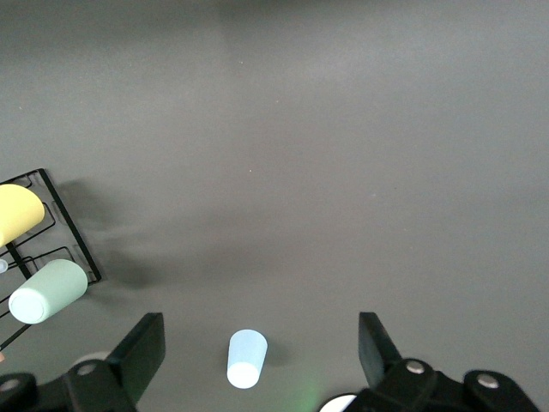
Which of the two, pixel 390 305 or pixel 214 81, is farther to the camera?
pixel 390 305

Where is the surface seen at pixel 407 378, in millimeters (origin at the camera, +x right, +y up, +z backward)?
(39, -52, -99)

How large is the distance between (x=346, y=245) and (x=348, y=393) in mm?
345

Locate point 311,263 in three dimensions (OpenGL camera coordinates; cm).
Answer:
(6.5, -10.3, -61.4)

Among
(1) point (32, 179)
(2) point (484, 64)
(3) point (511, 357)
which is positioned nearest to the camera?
(2) point (484, 64)

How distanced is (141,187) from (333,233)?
34.7 cm

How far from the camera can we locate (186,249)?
611mm

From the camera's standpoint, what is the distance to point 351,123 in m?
0.538

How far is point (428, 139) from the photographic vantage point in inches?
21.37

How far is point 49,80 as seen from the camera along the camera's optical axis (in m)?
0.528

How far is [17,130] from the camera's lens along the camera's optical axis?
553mm

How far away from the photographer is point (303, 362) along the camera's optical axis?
681mm

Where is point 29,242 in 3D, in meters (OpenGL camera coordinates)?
(-0.462, -0.066, -0.614)

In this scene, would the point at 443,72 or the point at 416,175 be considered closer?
the point at 443,72

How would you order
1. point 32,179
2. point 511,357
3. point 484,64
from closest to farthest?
point 484,64 < point 32,179 < point 511,357

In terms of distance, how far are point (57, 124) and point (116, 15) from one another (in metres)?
0.201

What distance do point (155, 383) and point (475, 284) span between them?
2.232ft

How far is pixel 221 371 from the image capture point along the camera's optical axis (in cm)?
69.2

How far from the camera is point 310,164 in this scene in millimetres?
560

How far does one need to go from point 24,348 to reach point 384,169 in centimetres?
80.2

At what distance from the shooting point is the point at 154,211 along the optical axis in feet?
1.938

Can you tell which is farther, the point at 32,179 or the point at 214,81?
the point at 32,179

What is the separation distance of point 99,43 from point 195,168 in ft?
0.783
